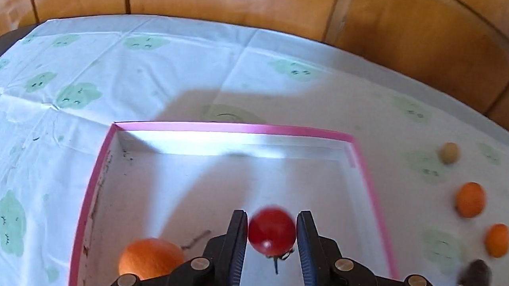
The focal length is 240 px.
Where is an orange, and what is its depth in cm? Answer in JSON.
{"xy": [148, 258], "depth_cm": 9.5}
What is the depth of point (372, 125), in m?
0.25
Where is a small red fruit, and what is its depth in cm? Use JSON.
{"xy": [271, 226], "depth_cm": 10.5}
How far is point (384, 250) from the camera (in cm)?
13.5
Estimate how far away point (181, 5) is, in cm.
33.9
